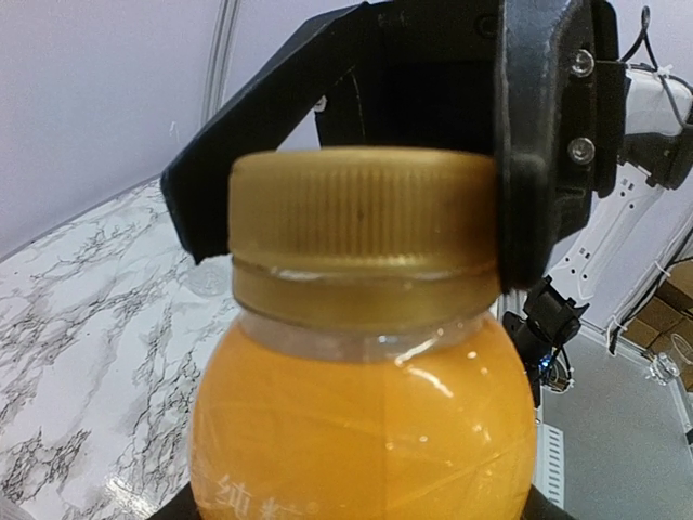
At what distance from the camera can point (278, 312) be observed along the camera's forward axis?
0.06m

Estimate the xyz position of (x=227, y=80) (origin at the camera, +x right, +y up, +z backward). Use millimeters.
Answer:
(-281, 417, -715)

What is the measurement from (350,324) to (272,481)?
32 mm

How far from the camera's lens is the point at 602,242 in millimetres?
397

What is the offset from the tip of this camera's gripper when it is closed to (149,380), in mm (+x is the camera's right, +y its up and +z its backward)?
(-219, -68, -245)

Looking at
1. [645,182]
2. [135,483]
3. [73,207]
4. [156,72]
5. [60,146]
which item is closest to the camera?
[135,483]

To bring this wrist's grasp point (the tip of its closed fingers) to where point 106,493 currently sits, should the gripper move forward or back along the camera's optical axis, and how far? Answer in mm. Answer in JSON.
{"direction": "forward", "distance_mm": 138}

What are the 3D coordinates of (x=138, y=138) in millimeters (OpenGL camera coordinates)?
(-414, 248, -591)

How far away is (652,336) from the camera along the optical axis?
168.6 centimetres

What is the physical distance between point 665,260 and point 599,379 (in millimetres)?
276

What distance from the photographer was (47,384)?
0.929 ft

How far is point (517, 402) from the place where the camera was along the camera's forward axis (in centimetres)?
6.7

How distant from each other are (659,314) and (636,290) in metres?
1.60

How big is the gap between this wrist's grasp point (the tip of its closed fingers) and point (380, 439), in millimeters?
44

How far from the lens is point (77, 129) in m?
0.45

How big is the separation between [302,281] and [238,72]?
0.81m

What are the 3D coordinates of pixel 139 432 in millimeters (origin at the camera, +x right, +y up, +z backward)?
(-209, -161, -290)

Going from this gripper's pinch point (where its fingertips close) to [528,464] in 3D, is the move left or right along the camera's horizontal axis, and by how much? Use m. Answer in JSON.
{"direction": "right", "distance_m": 0.038}

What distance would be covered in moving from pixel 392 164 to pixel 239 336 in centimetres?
4.4

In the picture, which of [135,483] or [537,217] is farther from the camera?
[135,483]

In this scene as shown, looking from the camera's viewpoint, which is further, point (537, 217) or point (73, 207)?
point (73, 207)

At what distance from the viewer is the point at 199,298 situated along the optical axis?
0.45m

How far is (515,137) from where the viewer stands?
0.149ft

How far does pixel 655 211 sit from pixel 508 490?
730 millimetres

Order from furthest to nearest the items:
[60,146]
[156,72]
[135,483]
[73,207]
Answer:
[156,72]
[73,207]
[60,146]
[135,483]

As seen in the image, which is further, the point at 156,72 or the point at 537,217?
the point at 156,72

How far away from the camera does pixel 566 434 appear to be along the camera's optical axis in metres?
0.43
